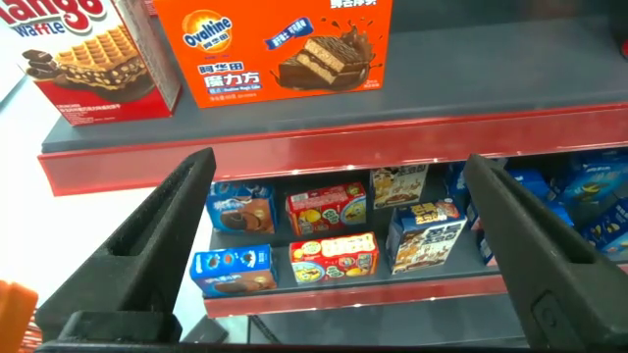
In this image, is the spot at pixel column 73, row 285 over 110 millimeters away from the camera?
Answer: No
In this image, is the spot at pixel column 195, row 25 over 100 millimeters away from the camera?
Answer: Yes
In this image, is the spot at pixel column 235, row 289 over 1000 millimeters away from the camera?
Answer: No
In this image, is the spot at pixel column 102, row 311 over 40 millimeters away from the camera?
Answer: Yes
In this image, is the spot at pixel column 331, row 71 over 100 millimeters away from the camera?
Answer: Yes
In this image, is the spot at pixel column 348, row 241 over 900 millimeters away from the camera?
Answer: No
